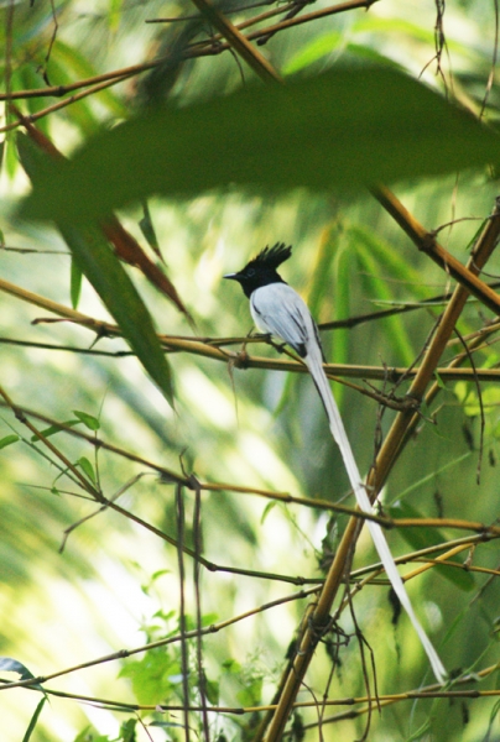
- Which one is deeper in the image, the bamboo leaf seen at (430, 541) or the spot at pixel (199, 168)?
- the bamboo leaf seen at (430, 541)
- What's nearer the camera in this picture, the spot at pixel (14, 500) or the spot at pixel (154, 360)?
- the spot at pixel (154, 360)
- What depth would a depth sensor at the camera report for the spot at pixel (422, 597) (centimeters)? Roughly is fine. Say it as you would aloud.
- one hundred thirty-seven centimetres
- Next, the distance between the bamboo leaf seen at (430, 541) and the spot at pixel (14, 500). (in centimeters) Roughly is fine. Say it as you would aloud.
- forty-five centimetres
